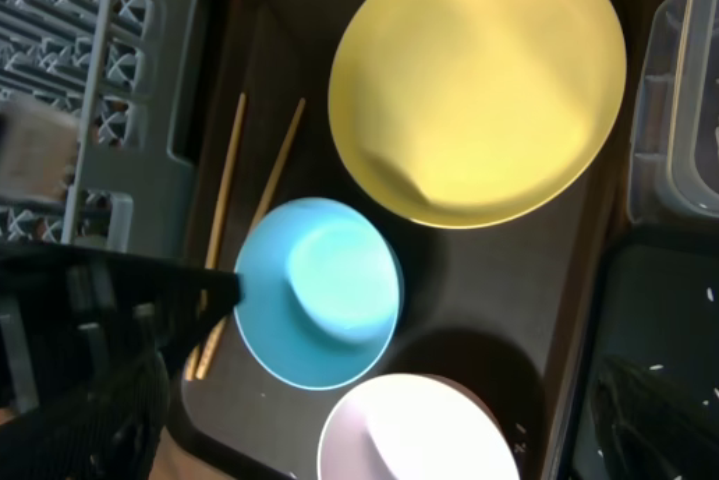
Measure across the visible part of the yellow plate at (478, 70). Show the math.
True size: about 18.5 cm
Edges: (329, 102), (620, 102)
Size in pixels = 620 - 329 = 291 px
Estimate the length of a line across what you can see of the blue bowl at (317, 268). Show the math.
True size: about 12.0 cm
Edges: (319, 198), (319, 388)
Size in pixels = 388 - 198 = 190 px
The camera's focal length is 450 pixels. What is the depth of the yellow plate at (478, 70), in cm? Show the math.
Depth = focal length * true size / size in pixels = 450 * 18.5 / 291 = 28.6 cm
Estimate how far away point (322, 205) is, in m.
0.289
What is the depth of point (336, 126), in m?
0.320
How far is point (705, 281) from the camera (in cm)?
24.6
